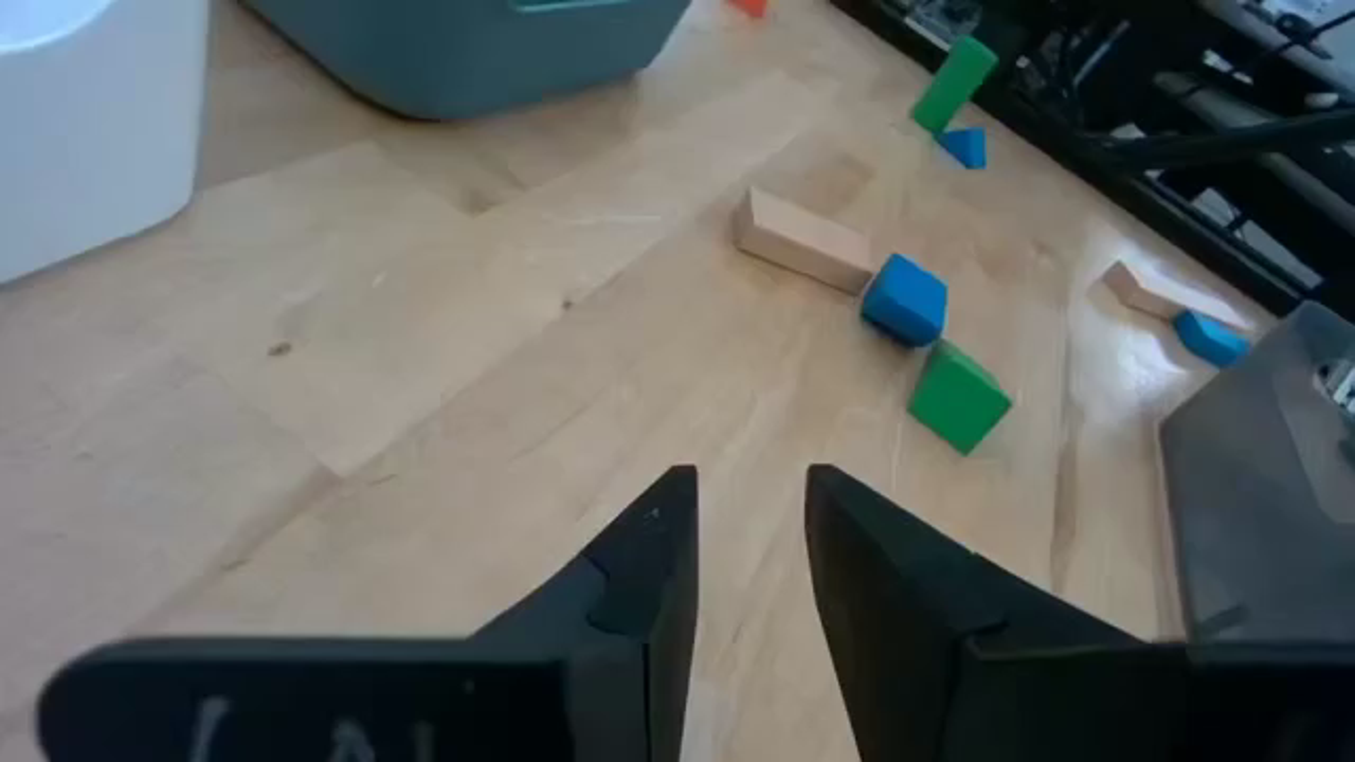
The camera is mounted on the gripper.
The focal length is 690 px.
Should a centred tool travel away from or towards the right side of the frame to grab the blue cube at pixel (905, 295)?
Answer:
towards
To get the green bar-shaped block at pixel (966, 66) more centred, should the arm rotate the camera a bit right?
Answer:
yes
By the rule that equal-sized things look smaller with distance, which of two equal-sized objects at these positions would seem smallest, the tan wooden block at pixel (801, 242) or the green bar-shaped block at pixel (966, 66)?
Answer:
the green bar-shaped block
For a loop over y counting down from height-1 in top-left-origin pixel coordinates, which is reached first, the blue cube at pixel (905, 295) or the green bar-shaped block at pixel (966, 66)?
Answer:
the blue cube
